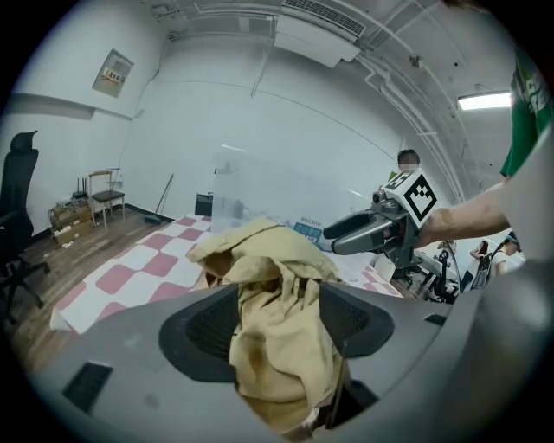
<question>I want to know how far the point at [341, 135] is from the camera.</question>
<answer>The depth is 158.5 cm.</answer>
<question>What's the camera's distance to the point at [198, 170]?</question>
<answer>149.4 cm from the camera.</answer>
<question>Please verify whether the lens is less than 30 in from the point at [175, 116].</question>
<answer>no</answer>
